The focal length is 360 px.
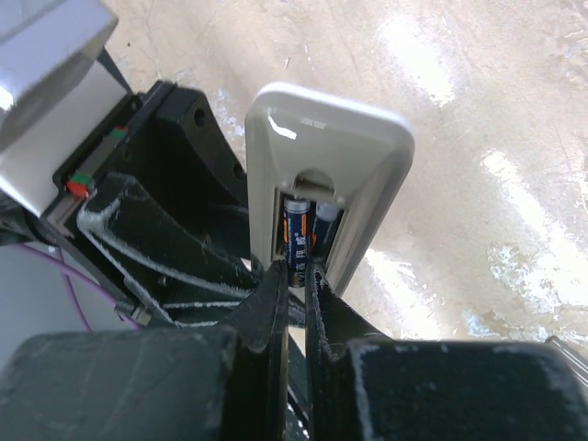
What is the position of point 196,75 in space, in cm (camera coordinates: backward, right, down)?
(-33.9, -9.9, -14.2)

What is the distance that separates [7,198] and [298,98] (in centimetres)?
14.0

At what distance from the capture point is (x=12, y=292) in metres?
0.47

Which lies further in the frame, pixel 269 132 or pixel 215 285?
pixel 215 285

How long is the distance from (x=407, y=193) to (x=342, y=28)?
0.462ft

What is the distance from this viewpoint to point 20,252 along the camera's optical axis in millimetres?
450

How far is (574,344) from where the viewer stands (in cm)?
24.8

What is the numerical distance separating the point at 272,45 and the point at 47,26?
0.830ft

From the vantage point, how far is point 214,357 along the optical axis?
33 millimetres

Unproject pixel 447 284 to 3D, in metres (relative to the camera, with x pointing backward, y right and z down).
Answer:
(-0.275, 0.112, 0.045)

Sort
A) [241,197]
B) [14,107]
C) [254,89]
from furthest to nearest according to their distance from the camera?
1. [254,89]
2. [241,197]
3. [14,107]

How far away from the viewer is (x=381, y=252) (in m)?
0.29

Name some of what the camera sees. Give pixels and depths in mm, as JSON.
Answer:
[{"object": "remote control", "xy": [367, 156], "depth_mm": 98}]

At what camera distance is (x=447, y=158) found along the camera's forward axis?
0.872 feet

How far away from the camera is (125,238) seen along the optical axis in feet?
0.41

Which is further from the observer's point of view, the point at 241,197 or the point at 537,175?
the point at 537,175

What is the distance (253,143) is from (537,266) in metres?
0.24

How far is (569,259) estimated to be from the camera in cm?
24.4
